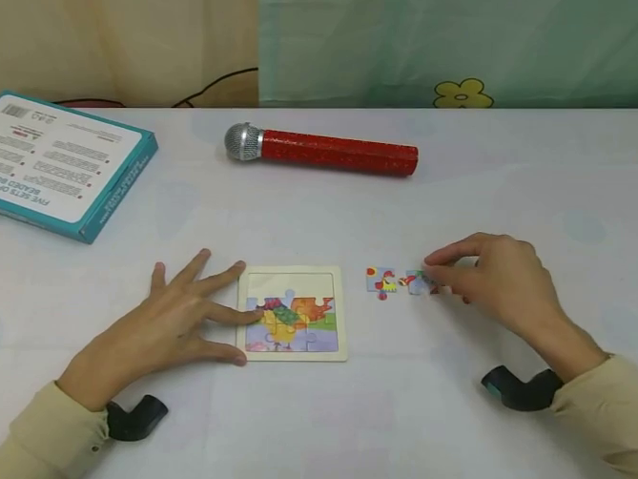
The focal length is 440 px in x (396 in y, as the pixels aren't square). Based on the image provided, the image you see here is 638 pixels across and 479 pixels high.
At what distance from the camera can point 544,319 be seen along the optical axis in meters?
0.369

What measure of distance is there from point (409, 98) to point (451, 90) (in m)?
0.059

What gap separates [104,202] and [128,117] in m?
0.181

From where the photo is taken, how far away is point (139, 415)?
14.89 inches

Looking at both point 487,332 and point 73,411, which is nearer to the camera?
point 73,411

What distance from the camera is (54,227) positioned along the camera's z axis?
458 millimetres

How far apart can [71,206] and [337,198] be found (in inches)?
11.99

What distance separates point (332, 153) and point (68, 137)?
1.063 feet

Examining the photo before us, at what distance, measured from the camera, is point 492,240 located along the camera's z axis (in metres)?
0.414

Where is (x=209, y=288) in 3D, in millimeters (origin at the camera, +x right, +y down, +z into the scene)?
(-107, 54, 429)

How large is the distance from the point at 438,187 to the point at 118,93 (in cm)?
47.4

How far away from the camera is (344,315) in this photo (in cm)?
46.5

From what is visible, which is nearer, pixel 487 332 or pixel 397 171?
pixel 487 332

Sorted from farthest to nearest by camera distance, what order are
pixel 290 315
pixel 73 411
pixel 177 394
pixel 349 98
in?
pixel 349 98 > pixel 290 315 > pixel 177 394 > pixel 73 411

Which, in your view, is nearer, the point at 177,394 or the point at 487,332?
the point at 177,394

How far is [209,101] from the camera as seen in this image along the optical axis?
0.636m

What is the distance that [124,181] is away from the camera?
0.496 m

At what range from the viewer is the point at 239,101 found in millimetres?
622

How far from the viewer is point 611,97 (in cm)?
68.6

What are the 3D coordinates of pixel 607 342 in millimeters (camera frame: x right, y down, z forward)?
(282, 112, 482)

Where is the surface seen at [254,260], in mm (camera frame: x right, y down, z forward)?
(-71, 26, 486)

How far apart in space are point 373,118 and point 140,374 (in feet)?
1.467

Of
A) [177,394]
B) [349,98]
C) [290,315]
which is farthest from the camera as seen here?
[349,98]
